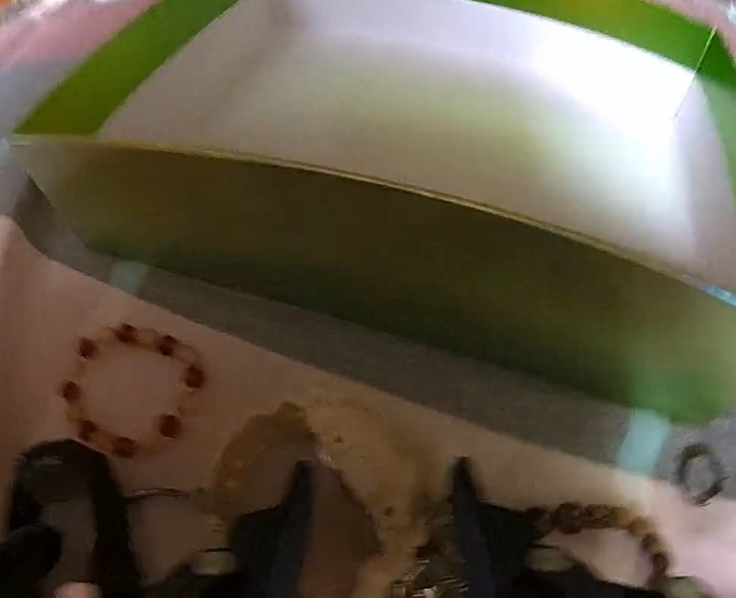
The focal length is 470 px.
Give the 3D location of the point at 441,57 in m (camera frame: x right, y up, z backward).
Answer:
(0.042, 0.146, -0.255)

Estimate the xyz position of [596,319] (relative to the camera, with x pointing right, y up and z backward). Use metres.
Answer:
(0.060, -0.004, -0.113)

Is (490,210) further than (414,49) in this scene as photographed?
No

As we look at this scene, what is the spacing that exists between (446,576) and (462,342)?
0.239 feet

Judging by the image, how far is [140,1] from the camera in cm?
35.2

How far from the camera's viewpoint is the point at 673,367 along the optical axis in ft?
0.380

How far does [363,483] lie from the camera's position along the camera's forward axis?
10.2 centimetres

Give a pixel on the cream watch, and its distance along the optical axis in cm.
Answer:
(358, 467), 10.3 cm

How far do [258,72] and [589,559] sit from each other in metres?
0.286

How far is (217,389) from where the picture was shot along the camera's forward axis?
153 mm

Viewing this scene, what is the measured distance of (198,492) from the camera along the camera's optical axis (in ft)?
0.441

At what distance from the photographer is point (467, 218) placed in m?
0.100

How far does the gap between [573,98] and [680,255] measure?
0.115m

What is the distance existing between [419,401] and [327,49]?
0.224 m

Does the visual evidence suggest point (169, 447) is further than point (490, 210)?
Yes

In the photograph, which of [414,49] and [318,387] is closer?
[318,387]

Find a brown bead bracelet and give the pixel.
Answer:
[609, 529]

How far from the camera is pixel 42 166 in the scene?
137 millimetres

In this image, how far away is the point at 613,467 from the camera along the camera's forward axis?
0.134 meters
